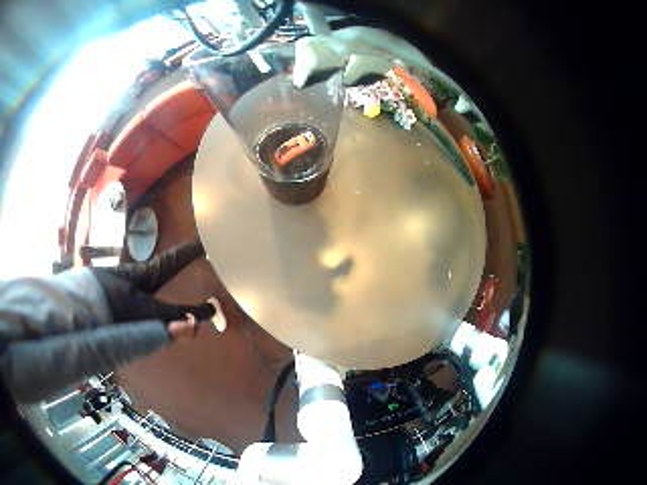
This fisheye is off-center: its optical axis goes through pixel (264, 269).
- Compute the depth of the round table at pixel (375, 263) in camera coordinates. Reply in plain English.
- Seen from the camera, the round table at pixel (375, 263) lies at a depth of 9.4 inches.
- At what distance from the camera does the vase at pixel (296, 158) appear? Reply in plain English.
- The vase at pixel (296, 158) lies at roughly 5.3 inches from the camera.
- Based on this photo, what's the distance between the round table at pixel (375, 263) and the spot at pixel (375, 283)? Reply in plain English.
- Taking depth into account, the round table at pixel (375, 263) and the spot at pixel (375, 283) are 1.5 inches apart.
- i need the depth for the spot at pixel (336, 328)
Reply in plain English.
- The photo places the spot at pixel (336, 328) at a depth of 10.4 inches.
